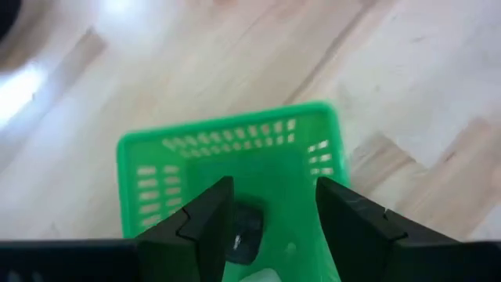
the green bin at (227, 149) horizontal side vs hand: Left
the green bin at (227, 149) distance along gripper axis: 5.9 centimeters
